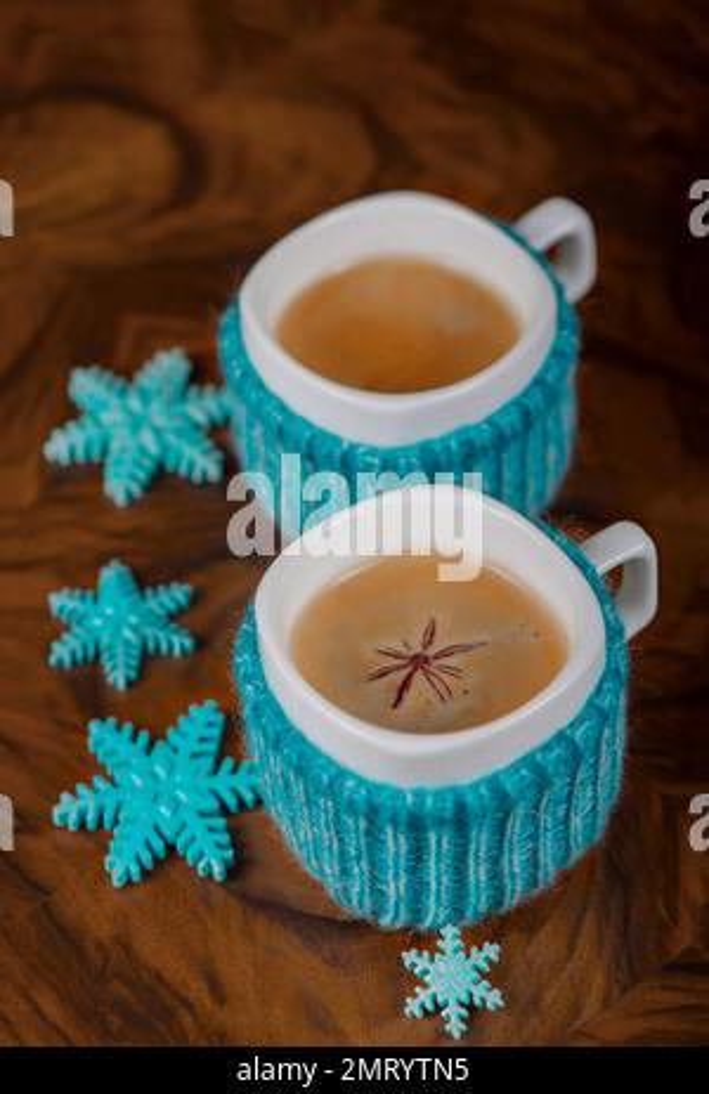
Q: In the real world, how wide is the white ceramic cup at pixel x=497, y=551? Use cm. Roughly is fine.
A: Approximately 7 cm.
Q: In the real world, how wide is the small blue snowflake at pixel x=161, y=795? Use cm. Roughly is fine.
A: Approximately 6 cm.
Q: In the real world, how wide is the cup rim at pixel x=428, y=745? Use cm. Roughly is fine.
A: Approximately 8 cm.
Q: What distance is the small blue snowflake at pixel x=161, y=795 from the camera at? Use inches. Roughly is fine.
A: Approximately 38 in.
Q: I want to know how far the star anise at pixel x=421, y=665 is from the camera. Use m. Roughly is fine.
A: Approximately 0.94 m.
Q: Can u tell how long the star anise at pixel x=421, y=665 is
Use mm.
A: Approximately 32 mm.
